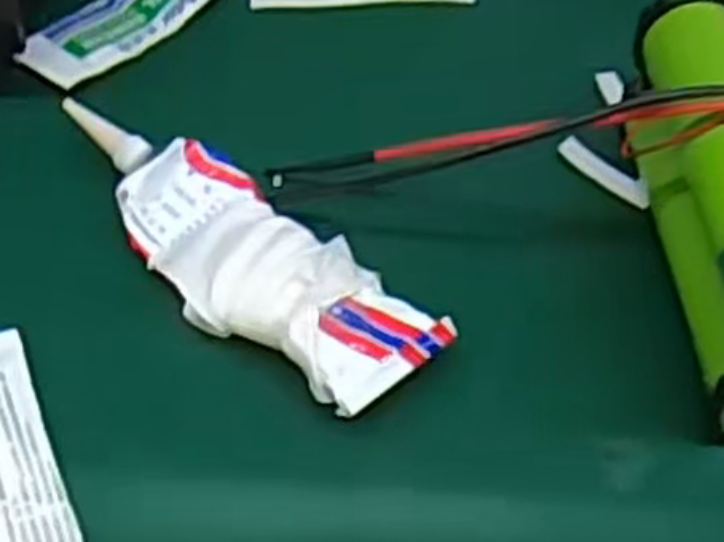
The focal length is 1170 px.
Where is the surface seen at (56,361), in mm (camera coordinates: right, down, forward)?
(-102, 30, 388)

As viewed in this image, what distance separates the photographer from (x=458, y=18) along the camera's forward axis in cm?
50.8

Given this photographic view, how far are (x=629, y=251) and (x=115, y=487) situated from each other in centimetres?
19.5

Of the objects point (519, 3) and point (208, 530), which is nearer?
point (208, 530)

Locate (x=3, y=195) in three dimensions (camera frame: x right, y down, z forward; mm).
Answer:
(-138, -29, 446)

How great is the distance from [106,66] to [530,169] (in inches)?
7.03

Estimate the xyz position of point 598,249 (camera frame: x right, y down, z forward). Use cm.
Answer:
(8.4, -0.7, 42.0)

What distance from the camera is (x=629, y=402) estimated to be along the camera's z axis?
38.3 cm

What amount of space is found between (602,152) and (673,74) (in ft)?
0.176

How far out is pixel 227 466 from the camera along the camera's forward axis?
0.368 metres

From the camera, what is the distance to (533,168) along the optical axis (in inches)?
17.51

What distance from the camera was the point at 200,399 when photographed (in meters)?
0.383

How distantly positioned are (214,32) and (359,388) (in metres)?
0.204

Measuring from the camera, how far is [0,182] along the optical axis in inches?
17.85

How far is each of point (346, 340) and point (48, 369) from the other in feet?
0.329

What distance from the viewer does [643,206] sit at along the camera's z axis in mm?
428

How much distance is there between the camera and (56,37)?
49.0cm

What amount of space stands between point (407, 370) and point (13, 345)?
132 mm

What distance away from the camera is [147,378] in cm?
38.8
